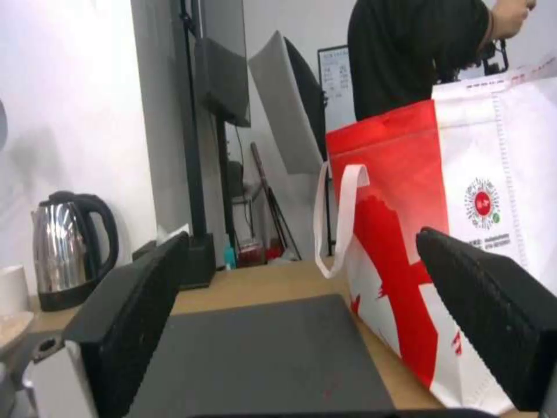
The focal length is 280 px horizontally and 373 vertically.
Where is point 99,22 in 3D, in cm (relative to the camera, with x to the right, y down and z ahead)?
(-50.7, -39.7, 78.6)

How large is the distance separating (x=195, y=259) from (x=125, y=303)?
0.73 m

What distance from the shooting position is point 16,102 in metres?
0.82

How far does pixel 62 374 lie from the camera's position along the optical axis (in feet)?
0.20

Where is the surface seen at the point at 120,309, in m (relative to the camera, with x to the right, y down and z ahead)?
(-0.041, 0.019, 0.072)

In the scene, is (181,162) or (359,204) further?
(181,162)

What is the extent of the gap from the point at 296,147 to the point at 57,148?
132.8 cm

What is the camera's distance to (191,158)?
95.0 cm

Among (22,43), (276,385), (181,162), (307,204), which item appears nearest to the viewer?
(276,385)

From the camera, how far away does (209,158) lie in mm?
1299

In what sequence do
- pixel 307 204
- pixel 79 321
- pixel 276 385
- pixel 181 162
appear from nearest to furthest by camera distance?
pixel 79 321 → pixel 276 385 → pixel 181 162 → pixel 307 204

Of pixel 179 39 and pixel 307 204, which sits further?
pixel 307 204

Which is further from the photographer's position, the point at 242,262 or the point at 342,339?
the point at 242,262

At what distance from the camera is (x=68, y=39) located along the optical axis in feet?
2.60

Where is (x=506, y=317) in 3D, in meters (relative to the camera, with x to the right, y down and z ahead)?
(0.061, 0.022, 0.076)

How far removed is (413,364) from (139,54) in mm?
880

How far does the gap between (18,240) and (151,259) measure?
3.614ft

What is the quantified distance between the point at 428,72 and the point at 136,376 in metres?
1.01

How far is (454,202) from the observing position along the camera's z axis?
0.31 m

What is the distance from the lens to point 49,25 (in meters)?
0.79

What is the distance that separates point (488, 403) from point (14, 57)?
1.21 m

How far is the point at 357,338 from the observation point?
49.7 centimetres

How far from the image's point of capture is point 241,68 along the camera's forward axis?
139.2 cm
